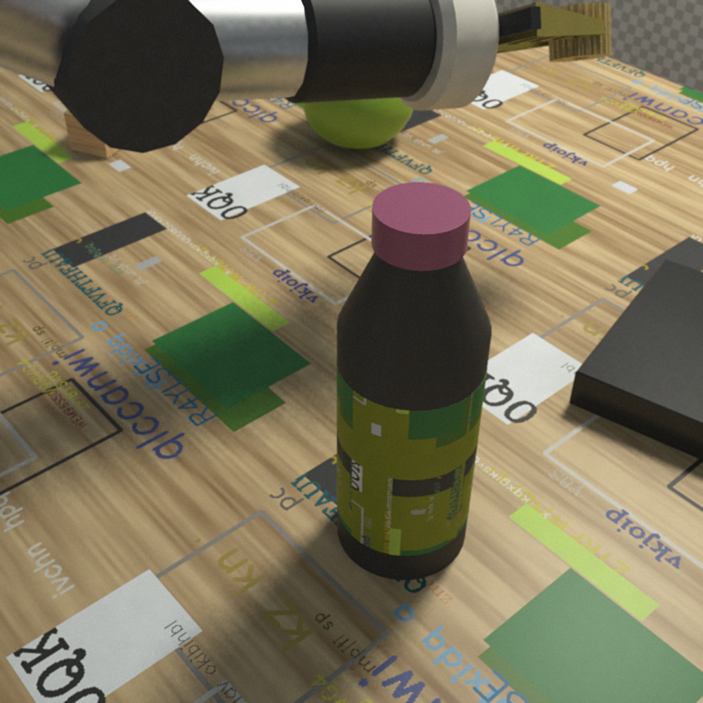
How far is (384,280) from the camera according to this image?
0.976 feet

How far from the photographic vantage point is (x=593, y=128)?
0.66m

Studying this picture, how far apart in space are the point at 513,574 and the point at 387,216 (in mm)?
160

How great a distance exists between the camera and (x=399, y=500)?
339mm

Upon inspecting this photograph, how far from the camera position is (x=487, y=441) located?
42.6 cm

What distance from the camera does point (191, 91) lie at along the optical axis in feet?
1.17

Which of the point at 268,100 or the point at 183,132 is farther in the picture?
the point at 268,100

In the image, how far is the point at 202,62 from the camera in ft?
1.16

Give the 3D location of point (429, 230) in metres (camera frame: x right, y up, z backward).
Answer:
(0.023, 0.036, -0.282)

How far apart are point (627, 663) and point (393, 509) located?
0.10m

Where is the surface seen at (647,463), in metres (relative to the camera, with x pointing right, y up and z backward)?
(0.128, -0.048, -0.417)

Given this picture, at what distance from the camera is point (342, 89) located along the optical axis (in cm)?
39.7

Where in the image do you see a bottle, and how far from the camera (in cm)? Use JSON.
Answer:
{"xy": [410, 387], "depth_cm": 30.5}

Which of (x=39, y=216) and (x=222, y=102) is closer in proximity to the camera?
(x=39, y=216)

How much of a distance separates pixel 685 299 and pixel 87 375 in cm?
29.2

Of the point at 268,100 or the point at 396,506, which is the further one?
the point at 268,100

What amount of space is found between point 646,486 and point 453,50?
20.0cm

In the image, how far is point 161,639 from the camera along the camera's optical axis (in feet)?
1.14
